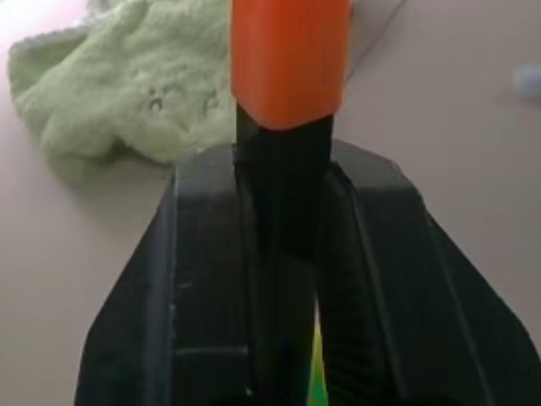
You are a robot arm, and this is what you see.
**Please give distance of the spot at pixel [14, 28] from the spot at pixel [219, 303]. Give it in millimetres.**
Just about 630mm.

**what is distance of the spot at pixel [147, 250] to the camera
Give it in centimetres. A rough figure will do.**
Somewhere near 7cm.

